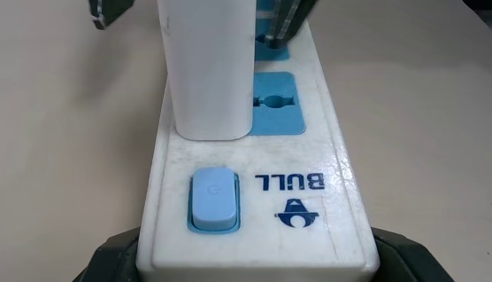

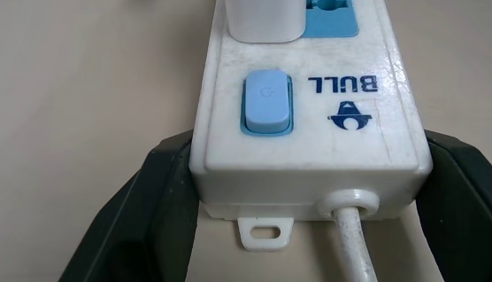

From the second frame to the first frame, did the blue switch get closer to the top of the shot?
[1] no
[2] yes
1
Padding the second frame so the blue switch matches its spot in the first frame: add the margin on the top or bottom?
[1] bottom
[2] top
2
